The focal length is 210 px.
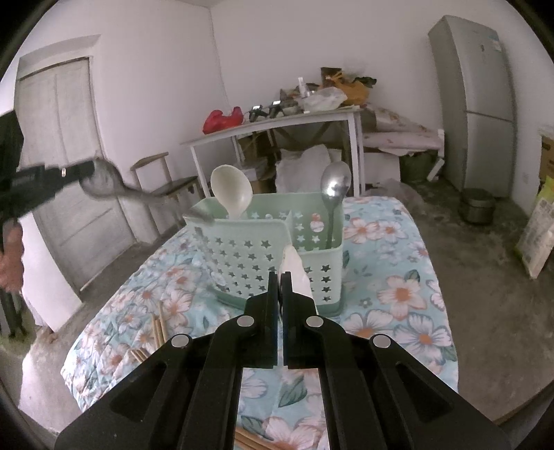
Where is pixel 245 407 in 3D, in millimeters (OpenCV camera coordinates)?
(-37, 177, 151)

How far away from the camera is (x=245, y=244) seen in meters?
0.21

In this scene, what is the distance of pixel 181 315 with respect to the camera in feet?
0.87

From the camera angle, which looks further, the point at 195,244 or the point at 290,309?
the point at 195,244

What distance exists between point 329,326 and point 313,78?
7.736ft

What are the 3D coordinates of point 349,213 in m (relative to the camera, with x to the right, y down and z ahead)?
(0.129, -0.027, 0.405)

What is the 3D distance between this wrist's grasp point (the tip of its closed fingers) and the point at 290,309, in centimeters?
4.2

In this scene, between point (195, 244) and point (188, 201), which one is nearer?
point (195, 244)

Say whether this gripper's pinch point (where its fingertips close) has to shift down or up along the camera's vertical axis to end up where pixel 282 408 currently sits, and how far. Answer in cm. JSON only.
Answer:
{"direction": "down", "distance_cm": 13.5}

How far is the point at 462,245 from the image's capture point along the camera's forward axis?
0.91m

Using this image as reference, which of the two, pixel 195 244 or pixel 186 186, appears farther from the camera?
pixel 186 186

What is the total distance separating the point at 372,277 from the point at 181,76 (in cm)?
247.9

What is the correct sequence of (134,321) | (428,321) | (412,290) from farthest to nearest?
(134,321) > (412,290) > (428,321)

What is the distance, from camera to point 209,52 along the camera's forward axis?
6.132ft

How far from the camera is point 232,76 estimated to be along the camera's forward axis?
6.824ft

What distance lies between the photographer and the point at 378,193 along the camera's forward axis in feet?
4.36

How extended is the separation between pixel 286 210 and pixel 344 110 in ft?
2.89

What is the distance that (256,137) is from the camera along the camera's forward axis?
76.13 inches

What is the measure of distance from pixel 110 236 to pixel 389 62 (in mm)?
3093

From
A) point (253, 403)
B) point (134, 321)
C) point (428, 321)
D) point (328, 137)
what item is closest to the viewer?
point (253, 403)

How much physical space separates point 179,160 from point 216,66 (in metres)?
1.39

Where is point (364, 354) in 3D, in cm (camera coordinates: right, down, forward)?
(2.9, 4.7, 6.4)

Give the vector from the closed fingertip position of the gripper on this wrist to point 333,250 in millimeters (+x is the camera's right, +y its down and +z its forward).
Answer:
(46, -15, 66)

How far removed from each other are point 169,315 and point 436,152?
2205 millimetres

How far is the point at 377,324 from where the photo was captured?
0.21m

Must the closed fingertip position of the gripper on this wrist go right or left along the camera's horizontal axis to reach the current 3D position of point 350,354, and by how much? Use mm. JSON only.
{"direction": "right", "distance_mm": 21}

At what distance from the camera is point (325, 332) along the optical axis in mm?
69
